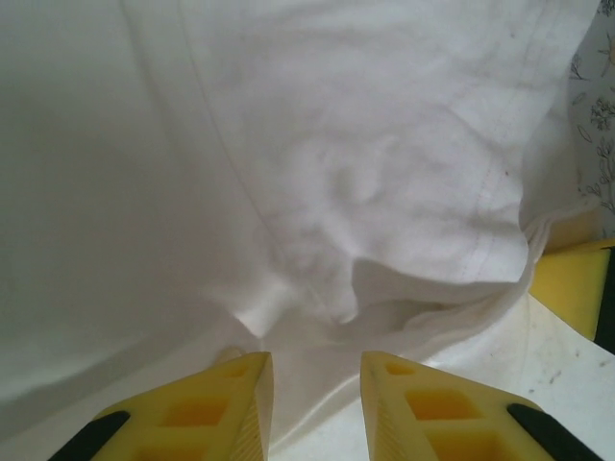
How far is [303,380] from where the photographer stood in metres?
0.134

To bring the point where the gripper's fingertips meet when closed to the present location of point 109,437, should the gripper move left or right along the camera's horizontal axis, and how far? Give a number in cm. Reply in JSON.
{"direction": "left", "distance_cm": 3.3}

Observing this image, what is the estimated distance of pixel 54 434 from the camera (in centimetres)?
11.4

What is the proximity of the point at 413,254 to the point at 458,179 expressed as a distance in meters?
0.039

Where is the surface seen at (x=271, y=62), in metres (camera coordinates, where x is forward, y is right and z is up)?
(0.130, -0.014, 0.059)

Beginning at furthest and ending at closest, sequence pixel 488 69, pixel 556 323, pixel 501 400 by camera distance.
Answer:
pixel 556 323, pixel 488 69, pixel 501 400

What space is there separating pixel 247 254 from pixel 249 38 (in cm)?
7.4

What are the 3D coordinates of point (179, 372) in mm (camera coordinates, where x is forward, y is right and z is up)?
(126, -45, -48)

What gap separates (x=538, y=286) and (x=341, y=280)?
91 millimetres

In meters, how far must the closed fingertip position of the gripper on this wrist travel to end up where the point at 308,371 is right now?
0.044

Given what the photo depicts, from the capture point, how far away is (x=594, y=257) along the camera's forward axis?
0.449 feet

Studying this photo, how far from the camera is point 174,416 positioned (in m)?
0.068

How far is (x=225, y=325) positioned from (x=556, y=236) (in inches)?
6.42

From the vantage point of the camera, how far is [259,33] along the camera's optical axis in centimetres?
12.8

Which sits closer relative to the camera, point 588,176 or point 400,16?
point 400,16

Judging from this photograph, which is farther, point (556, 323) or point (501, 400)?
point (556, 323)

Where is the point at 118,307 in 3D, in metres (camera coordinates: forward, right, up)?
(0.118, -0.061, -0.024)

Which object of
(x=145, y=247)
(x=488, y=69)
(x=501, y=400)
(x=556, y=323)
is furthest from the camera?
(x=556, y=323)

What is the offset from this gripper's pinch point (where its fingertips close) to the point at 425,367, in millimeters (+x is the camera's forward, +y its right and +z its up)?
(-15, 22, 6)

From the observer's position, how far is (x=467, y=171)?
0.153 metres

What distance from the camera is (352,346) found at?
138mm

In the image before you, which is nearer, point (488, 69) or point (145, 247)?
point (145, 247)

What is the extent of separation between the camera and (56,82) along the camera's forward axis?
0.353 feet

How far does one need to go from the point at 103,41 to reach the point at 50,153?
3.7 centimetres

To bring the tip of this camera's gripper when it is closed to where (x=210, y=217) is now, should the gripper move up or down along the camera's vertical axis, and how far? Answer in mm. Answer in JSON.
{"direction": "up", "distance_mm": 39}

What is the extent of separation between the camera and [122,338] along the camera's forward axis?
119 mm

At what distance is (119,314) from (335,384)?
77mm
